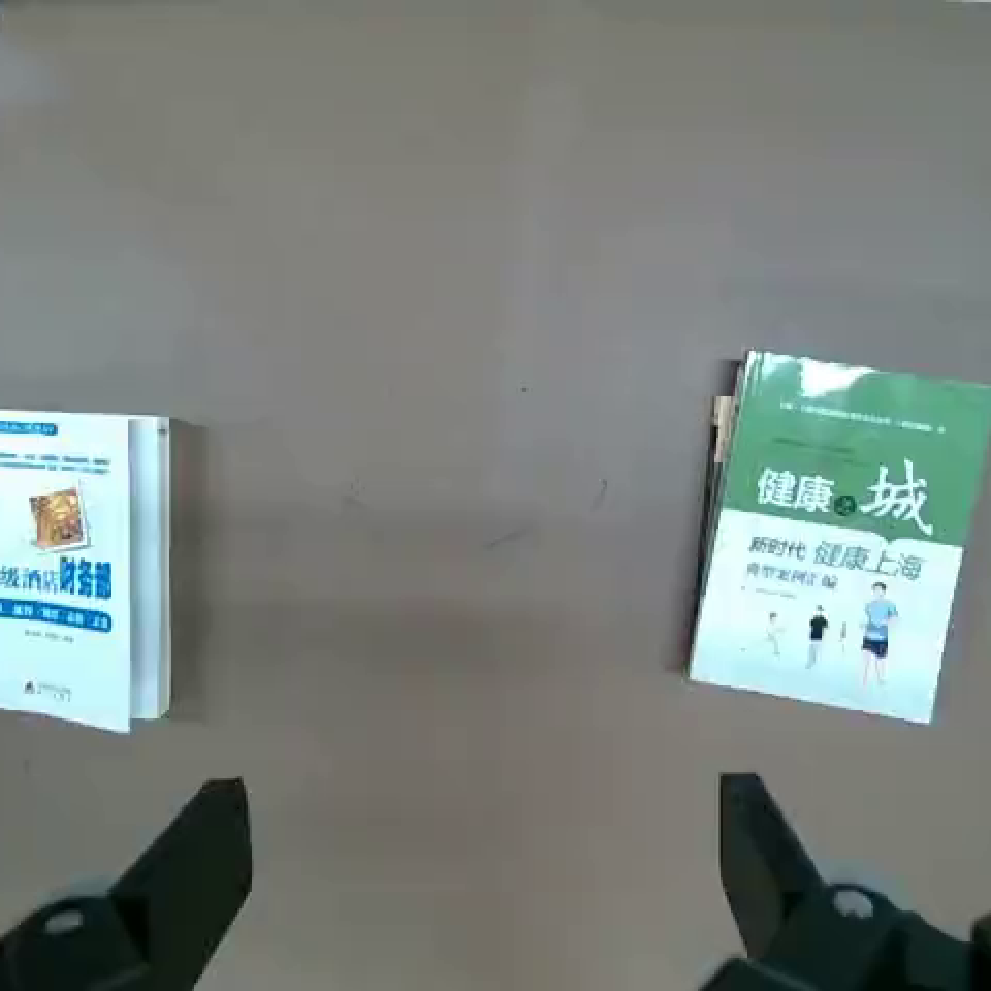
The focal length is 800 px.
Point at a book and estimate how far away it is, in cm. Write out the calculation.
Location: (851, 475)
Edge pixels: (809, 699), (871, 371)
Size in pixels = √((871 - 809)² + (699 - 371)²) = 334 px
True size ≈ 24.2 cm
Depth = focal length · true size / size in pixels = 800 · 24.2 / 334 = 58.0 cm
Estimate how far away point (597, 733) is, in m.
0.629
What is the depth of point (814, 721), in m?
0.617
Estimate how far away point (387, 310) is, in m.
0.611
